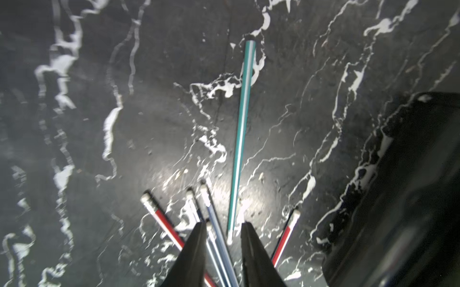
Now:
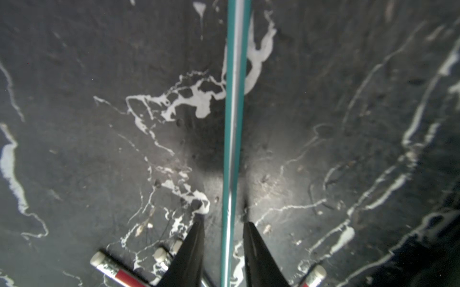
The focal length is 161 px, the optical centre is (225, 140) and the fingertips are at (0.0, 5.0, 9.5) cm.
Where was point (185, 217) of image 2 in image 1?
[210, 165]
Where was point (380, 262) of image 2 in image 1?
[335, 208]
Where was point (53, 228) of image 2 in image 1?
[120, 171]
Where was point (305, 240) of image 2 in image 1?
[286, 187]
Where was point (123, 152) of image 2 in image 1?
[181, 116]
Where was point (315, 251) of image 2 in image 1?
[292, 197]
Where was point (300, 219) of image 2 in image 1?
[281, 169]
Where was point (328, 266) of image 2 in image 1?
[302, 212]
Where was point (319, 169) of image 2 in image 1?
[290, 131]
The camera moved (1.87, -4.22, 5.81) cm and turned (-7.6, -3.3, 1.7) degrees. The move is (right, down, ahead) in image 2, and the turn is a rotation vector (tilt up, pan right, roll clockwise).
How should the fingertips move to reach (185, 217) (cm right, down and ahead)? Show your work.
In image 1: (210, 165)
Lens distortion: small
With the camera's turn undone = (210, 165) rotated by (7.6, 3.3, -1.7) degrees = (220, 144)
Shift in y = 144 - 217 = -73 px
Pixels from centre = 144 - 140 = 4 px
Depth = (focal length × move down - pixels from centre × move ahead) / shift = (161 × (-4.22) - 4 × 5.81) / (-73) = (-679.42 - 23.24) / (-73) = -702.66 / (-73) = 9.6 cm
Right of the camera ≈ -2.3 cm
Down from the camera ≈ 4.3 cm
From the fingertips = (right, down, depth) - fingertips = (-2.3, 4.3, 9.6) - (0.0, 5.0, 9.5) = (-2.3, -0.7, 0.1) cm
Between the fingers? maybe
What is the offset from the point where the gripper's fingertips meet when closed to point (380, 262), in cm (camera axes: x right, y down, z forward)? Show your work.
In image 1: (335, 208)
Lens distortion: small
With the camera's turn undone = (335, 208) rotated by (7.6, 3.3, -1.7) degrees = (345, 183)
Shift in y = 183 - 262 = -79 px
Pixels from centre = 183 - 140 = 43 px
Depth = (focal length × move down - pixels from centre × move ahead) / shift = (161 × (-4.22) - 43 × 5.81) / (-79) = (-679.42 - 249.83) / (-79) = -929.25 / (-79) = 11.8 cm
Right of the camera ≈ 11.4 cm
Down from the camera ≈ 8.4 cm
From the fingertips = (right, down, depth) - fingertips = (11.4, 8.4, 11.8) - (0.0, 5.0, 9.5) = (11.4, 3.4, 2.3) cm
Between the fingers? no
